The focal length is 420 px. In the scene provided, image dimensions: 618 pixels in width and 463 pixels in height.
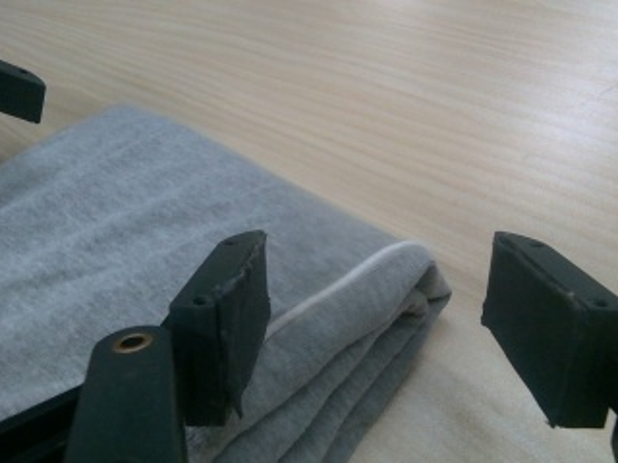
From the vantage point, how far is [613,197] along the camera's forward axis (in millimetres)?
167

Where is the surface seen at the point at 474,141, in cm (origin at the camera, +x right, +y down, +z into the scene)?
(8.0, -4.4, 19.9)

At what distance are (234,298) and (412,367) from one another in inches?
3.56

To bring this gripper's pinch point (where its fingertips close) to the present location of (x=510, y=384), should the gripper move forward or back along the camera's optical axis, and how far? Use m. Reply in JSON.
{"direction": "forward", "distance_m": 0.021}

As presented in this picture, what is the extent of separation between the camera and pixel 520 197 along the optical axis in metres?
0.175

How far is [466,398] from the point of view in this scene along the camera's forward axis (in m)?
0.132

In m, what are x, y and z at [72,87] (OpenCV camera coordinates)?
(-0.154, -0.094, 0.285)

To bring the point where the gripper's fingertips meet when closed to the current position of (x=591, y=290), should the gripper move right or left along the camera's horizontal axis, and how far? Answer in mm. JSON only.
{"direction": "right", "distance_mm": 31}

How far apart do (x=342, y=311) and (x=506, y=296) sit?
1.83 inches

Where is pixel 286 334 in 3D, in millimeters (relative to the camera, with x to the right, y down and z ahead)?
(-5, 23, 94)

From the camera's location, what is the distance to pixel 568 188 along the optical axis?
0.174m

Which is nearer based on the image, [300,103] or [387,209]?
[387,209]

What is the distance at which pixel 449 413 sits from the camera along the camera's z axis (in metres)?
0.131

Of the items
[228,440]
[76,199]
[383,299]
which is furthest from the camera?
[76,199]

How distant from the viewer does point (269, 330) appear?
94mm

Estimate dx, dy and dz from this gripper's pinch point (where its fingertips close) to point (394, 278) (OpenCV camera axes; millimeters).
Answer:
(8, 7, 11)

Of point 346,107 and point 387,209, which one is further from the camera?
point 346,107

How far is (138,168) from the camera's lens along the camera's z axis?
0.612 feet

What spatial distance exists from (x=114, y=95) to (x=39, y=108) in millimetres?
59

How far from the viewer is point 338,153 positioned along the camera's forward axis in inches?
8.23

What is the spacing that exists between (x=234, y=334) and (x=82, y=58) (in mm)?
310

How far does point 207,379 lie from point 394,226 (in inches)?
4.86

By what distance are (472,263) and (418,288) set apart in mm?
46

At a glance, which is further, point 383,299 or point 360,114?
point 360,114

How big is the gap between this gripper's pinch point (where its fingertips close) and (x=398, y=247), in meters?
0.018

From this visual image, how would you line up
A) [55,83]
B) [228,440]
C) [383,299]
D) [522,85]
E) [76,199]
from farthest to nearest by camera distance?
[55,83] → [522,85] → [76,199] → [383,299] → [228,440]

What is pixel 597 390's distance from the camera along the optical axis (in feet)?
0.216
